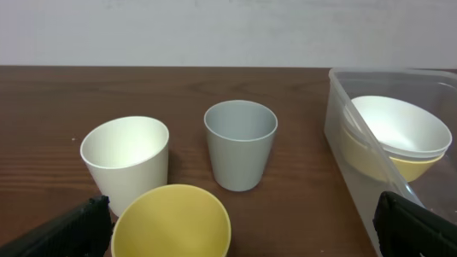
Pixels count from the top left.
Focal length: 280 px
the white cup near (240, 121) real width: 6.3 cm
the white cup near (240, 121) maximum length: 10.2 cm
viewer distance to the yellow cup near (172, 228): 22.6 cm
